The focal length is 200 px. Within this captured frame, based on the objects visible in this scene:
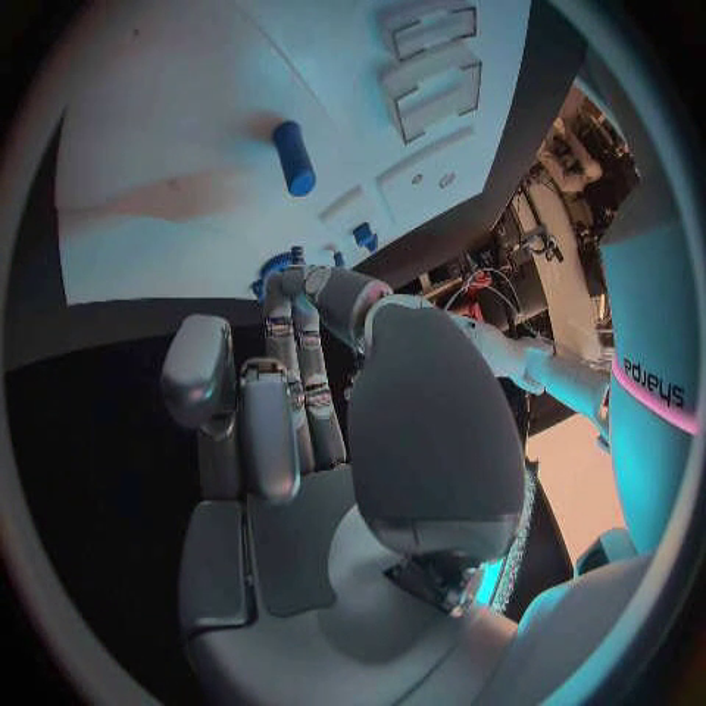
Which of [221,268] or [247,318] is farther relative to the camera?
[247,318]

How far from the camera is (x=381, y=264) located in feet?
1.359

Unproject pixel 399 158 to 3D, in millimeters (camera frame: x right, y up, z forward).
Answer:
(49, 149, 152)

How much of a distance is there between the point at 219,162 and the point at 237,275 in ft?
0.478

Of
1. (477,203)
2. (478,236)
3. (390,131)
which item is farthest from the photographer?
(478,236)

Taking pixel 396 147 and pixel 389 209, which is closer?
pixel 396 147

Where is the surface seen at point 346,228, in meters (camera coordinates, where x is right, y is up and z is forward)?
(-0.003, 0.123, 0.230)

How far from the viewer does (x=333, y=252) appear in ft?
0.891

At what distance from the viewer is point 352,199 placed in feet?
0.607

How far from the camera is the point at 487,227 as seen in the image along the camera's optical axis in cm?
44.3

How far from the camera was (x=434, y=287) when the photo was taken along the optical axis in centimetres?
160.9

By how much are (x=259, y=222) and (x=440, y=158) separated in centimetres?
18.8

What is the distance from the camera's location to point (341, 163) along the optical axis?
0.138 metres

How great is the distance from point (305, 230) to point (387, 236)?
15.3 cm

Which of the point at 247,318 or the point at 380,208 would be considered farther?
the point at 247,318

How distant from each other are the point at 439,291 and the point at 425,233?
1433 mm

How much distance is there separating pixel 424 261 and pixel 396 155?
42.6 cm

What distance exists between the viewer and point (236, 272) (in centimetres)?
21.0

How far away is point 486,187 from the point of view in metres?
0.246

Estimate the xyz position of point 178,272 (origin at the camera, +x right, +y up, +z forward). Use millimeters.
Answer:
(-173, 64, 151)

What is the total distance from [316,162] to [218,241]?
105mm

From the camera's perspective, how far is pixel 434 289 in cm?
161.1

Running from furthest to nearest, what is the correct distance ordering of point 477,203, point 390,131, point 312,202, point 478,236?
1. point 478,236
2. point 477,203
3. point 312,202
4. point 390,131
